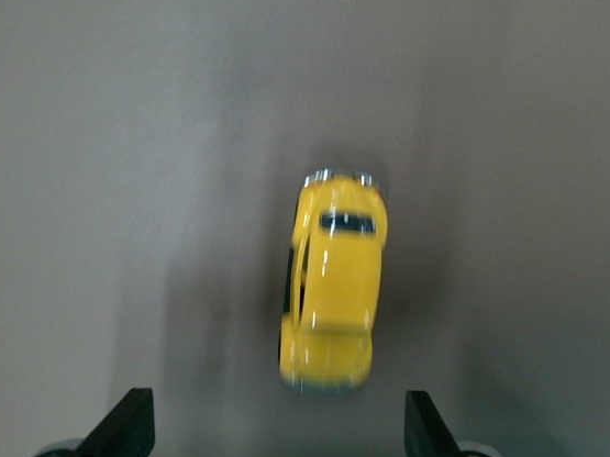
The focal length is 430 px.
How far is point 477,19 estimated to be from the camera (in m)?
0.218

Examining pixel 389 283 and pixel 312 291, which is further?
pixel 389 283

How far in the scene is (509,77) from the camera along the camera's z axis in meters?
0.223

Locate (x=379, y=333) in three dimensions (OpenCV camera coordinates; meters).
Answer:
(0.041, 0.057, 0.230)

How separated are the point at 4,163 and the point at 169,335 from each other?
0.375 feet

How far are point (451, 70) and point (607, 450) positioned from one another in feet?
0.804

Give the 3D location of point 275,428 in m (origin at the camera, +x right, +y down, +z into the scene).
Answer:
(-0.016, 0.110, 0.230)

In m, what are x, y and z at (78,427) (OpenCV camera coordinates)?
(-0.118, 0.104, 0.219)

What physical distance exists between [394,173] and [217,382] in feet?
0.474

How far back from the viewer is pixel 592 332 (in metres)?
0.244

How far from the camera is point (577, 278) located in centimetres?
23.9

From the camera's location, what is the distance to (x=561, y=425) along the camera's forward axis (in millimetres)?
248

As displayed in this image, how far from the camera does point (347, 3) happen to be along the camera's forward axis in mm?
211

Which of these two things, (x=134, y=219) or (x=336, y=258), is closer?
(x=336, y=258)

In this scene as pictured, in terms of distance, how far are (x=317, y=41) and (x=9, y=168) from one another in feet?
0.526

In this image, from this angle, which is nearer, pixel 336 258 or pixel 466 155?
pixel 336 258

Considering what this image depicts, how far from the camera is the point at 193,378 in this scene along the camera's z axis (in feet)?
0.730

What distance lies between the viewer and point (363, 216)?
17.9 centimetres

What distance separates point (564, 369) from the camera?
0.245 metres

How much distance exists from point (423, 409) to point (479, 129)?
153 millimetres

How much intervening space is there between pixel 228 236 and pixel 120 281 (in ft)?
0.192
